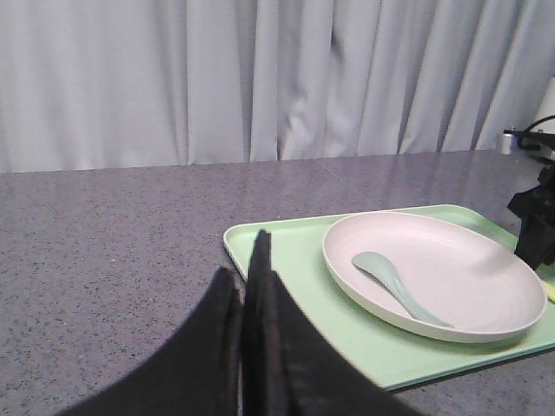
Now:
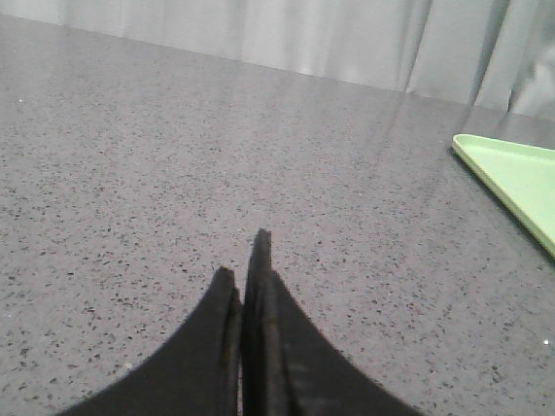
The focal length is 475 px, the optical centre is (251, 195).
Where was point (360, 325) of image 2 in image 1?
out of view
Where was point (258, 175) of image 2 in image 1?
[29, 379]
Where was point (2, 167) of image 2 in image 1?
out of view
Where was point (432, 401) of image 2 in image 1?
out of view
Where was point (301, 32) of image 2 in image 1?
[70, 132]
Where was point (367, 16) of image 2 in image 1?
[131, 106]
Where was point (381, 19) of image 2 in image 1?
[146, 107]
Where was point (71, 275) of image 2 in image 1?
out of view
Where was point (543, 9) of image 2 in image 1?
[283, 71]
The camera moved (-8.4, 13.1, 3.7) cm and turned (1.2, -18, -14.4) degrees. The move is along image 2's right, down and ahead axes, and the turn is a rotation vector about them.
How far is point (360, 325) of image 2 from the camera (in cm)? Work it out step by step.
Match in image 1: out of view, so can't triangulate
Depth ≈ 22.8 cm
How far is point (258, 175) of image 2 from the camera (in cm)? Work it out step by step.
Match in image 1: (29, 379)
Lens distortion: small
Corrected for the turn = (29, 379) rotated by (-1.2, 18, 14.4) degrees = (155, 334)
Shift in y = 334 − 175 = 159 px
Pixels from centre = 334 − 195 = 139 px
Depth = (focal length × move down − pixels from centre × move ahead) / shift = (475 × 13.1 − 139 × 3.7) / 159 = (6222.5 − 514.3) / 159 = 5708.2 / 159 = 35.9 cm
